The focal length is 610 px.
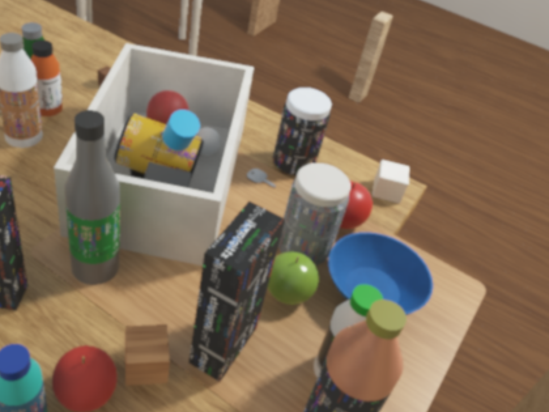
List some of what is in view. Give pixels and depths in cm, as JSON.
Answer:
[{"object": "bottle", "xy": [18, 391], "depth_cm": 53.8}, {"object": "jar", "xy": [314, 211], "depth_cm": 73.7}]

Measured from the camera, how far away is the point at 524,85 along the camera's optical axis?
8.630 feet

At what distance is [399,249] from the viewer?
32.31 inches

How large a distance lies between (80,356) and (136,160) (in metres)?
0.298

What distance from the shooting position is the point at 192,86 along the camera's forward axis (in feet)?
3.078

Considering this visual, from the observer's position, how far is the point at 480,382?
1550mm

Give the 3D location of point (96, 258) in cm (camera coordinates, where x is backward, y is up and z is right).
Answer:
(-69.6, -6.1, -20.8)

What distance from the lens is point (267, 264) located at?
61.9cm

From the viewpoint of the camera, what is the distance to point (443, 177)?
82.62 inches

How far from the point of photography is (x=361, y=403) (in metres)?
0.555

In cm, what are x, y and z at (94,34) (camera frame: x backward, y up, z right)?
(-113.6, 33.2, -34.8)

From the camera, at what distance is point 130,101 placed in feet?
3.177
